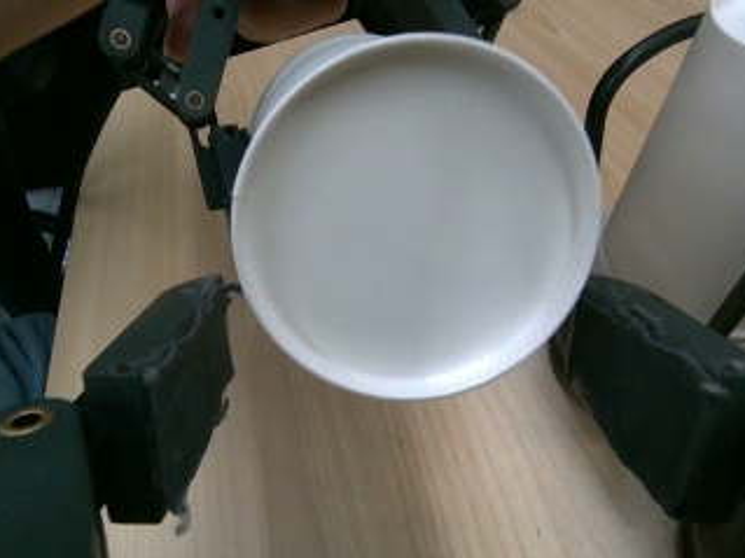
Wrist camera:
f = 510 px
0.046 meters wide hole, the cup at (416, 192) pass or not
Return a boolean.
False
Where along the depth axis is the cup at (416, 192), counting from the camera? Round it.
0.08 meters.
